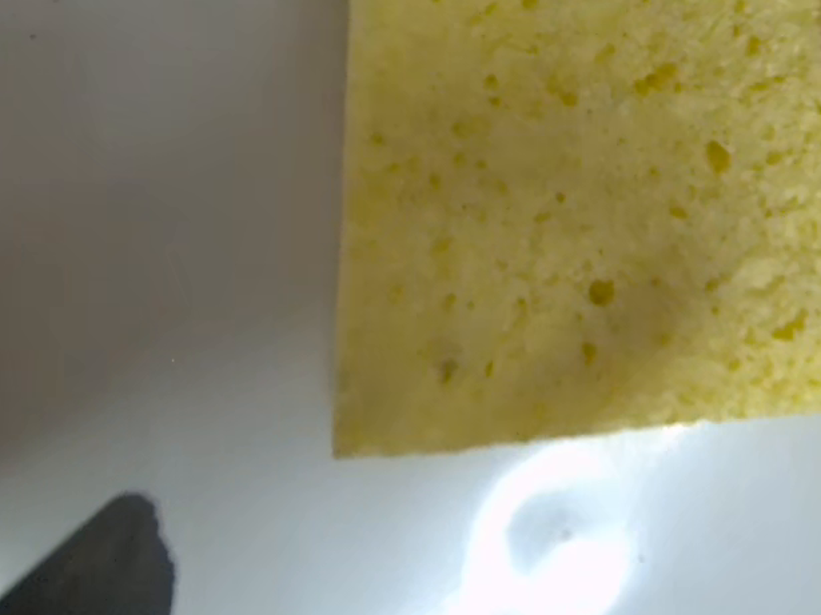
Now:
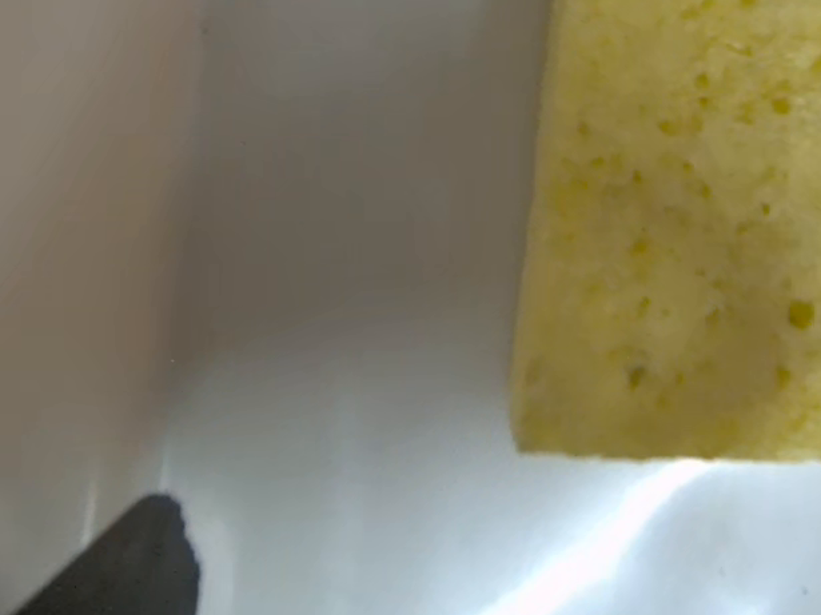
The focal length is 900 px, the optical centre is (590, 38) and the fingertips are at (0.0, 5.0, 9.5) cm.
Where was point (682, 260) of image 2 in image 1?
[484, 253]
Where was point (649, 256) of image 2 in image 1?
[451, 254]
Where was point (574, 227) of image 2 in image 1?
[375, 233]
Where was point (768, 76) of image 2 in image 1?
[554, 72]
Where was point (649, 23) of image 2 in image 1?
[435, 31]
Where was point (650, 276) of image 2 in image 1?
[454, 273]
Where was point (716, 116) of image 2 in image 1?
[506, 114]
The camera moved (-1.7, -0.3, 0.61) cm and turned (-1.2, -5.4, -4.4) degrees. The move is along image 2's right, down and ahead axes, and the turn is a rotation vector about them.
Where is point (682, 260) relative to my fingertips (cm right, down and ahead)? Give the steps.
Match in image 1: (484, 253)
Lens distortion: small
Corrected for the turn = (484, 253) rotated by (1.2, 5.4, 4.4) degrees = (554, 226)
Disparity in x = 554 − 682 = -128 px
Pixels from centre = 554 − 590 = -36 px
Depth = (focal length × move right − pixels from centre × move ahead) / disparity = (900 × (-1.7) − (-36) × 0.61) / (-128) = (-1530 − (-21.96)) / (-128) = -1508.04 / (-128) = 11.8 cm
Right of the camera ≈ 1.2 cm
Down from the camera ≈ 2.7 cm
Offset = (right, down, depth) − fingertips = (1.2, 2.7, 11.8) − (0.0, 5.0, 9.5) = (1.2, -2.3, 2.3) cm
Between the fingers? no
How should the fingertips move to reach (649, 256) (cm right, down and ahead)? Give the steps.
Match in image 1: (451, 254)
Lens distortion: small
Corrected for the turn = (451, 254) rotated by (1.2, 5.4, 4.4) degrees = (522, 224)
Disparity in x = 522 − 649 = -127 px
Pixels from centre = 522 − 590 = -68 px
Depth = (focal length × move right − pixels from centre × move ahead) / disparity = (900 × (-1.7) − (-68) × 0.61) / (-127) = (-1530 − (-41.48)) / (-127) = -1488.52 / (-127) = 11.7 cm
Right of the camera = (x − centre x) × depth / focal length = (649 − 590) × 11.7 / 900 = 0.8 cm
Down from the camera = (y − centre y) × depth / focal length = (256 − 38) × 11.7 / 900 = 2.8 cm
Offset = (right, down, depth) − fingertips = (0.8, 2.8, 11.7) − (0.0, 5.0, 9.5) = (0.8, -2.2, 2.2) cm
Between the fingers? no
